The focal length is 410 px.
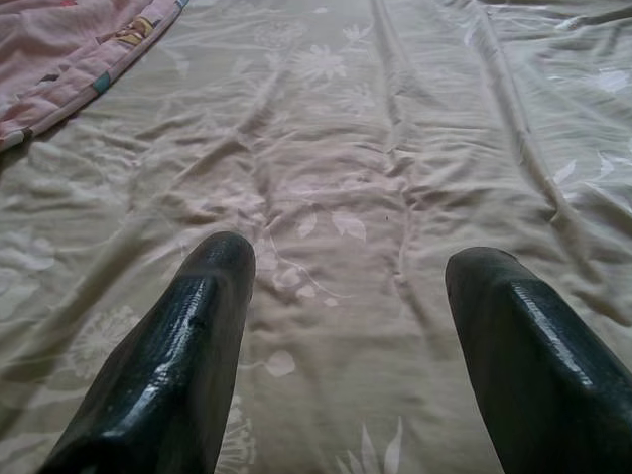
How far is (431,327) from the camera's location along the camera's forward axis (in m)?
0.316

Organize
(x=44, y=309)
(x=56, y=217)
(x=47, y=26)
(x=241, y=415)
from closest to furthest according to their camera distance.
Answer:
(x=241, y=415) < (x=44, y=309) < (x=56, y=217) < (x=47, y=26)

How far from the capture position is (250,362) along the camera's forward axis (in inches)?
12.10

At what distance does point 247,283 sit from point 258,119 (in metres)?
0.431

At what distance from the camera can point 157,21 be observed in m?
0.637

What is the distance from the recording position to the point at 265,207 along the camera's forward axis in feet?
1.328

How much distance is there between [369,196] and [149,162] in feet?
0.816

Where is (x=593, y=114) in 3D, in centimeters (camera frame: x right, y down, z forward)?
(32.6, -14.5, 46.8)

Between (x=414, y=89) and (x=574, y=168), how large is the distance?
8.51 inches

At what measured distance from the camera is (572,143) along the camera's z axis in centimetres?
43.4

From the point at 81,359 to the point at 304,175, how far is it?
26.2 centimetres

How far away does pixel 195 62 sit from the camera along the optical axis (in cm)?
58.9

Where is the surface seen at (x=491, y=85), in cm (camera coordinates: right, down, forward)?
(22.7, -19.8, 52.0)

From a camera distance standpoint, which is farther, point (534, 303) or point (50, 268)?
point (50, 268)

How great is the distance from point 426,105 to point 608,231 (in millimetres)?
248

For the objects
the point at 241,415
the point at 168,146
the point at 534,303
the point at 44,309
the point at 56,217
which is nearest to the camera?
the point at 534,303

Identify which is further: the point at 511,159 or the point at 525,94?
the point at 525,94

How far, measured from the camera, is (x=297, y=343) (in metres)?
0.313

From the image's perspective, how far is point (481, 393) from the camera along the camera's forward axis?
8.5 cm

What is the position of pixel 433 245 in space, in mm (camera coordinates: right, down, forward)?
(106, 7, 365)

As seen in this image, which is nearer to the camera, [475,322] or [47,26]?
[475,322]

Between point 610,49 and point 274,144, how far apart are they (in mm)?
500

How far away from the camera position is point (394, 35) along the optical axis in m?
0.613
